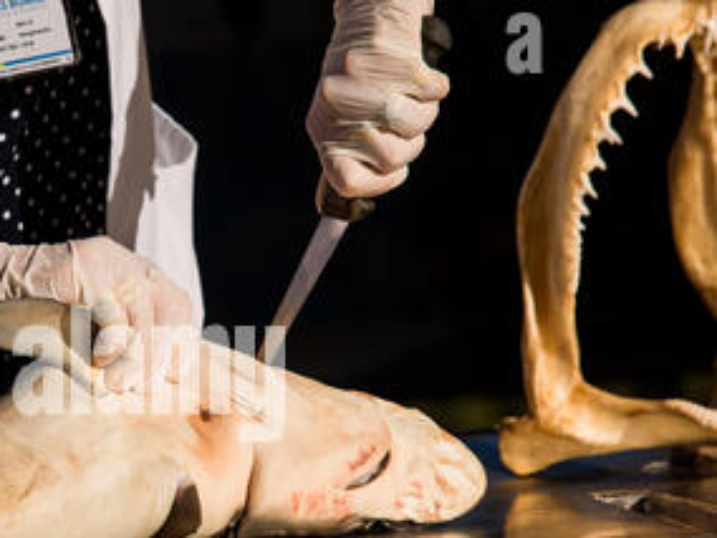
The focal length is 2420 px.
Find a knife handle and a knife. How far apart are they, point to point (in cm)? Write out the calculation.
Knife handle: pixel (367, 205), depth ≈ 164.4 cm
Knife: pixel (337, 221), depth ≈ 166.4 cm
Offset across the image ≈ 2.1 cm
Depth offset = 166.4 - 164.4 = 2.0 cm
Straight-line distance = √(offset across the image² + depth offset²) = √(2.1² + 2.0²) = 2.9 cm
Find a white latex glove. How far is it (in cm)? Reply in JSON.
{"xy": [109, 299], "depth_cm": 146.7}
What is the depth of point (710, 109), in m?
1.646
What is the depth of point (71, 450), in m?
1.374
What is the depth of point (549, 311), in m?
1.619
